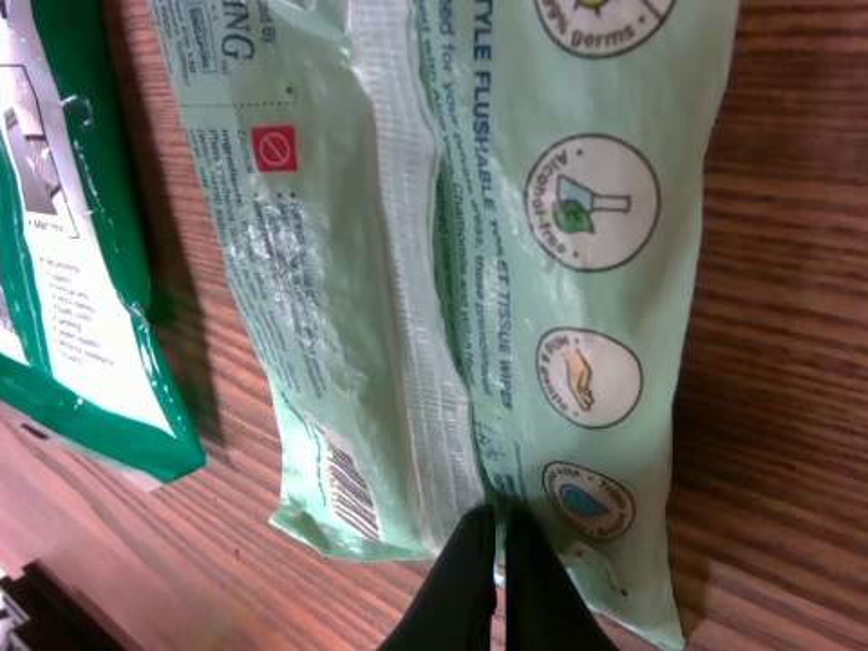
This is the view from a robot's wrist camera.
Should the hand be moved left or right to match up with the green packet at <33, 228>?
=> Left.
how much further forward from the jaw tips to the green packet at <33, 228>
Give it in mm.
=> 94 mm.
From what the wrist cam shows, up or down to be dead-on the green packet at <33, 228>?
=> Up.
